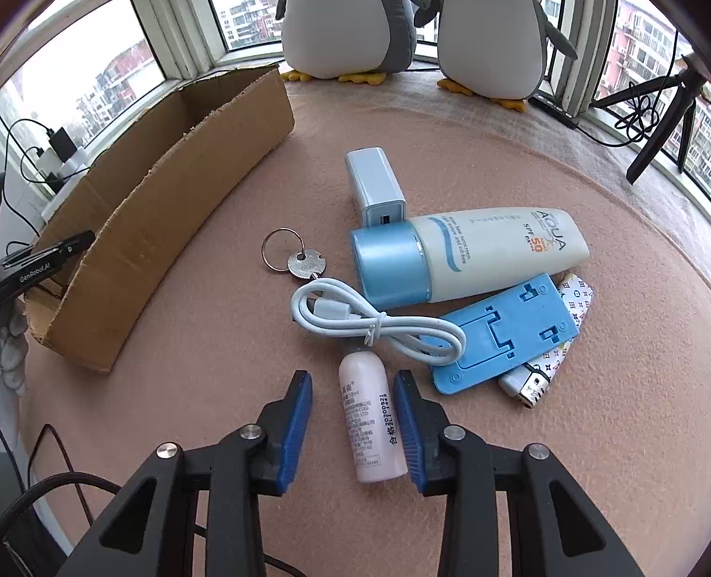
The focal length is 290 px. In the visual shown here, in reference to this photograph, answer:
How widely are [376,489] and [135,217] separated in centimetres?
18.6

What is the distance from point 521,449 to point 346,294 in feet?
0.361

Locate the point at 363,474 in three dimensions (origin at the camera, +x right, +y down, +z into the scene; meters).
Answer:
(0.003, 0.070, 0.091)

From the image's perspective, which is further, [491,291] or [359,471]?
[491,291]

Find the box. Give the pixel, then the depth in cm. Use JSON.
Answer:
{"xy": [174, 200], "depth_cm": 14.5}

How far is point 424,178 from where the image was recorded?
0.601ft

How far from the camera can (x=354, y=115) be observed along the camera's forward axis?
233 mm

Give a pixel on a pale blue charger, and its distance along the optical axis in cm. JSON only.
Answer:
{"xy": [374, 184], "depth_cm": 13.7}

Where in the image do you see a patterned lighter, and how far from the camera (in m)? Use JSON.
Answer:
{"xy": [547, 362], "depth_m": 0.110}

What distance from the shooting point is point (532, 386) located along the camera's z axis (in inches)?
4.19

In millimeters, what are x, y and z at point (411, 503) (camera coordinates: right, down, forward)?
(25, 94, 97)

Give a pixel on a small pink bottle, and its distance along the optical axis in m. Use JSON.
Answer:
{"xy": [371, 422], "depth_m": 0.099}

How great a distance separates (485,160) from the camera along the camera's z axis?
190mm

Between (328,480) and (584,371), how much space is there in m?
0.143

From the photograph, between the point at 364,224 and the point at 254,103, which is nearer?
the point at 364,224

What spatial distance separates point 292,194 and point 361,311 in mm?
112

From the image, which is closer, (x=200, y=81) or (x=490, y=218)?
(x=490, y=218)

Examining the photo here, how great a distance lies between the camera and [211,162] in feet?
0.520

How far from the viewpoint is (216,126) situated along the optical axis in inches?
5.74

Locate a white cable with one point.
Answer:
[374,323]

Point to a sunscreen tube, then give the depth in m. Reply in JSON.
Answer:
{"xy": [470, 257], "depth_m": 0.120}

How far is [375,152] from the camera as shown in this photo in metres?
0.149

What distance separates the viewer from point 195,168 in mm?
149
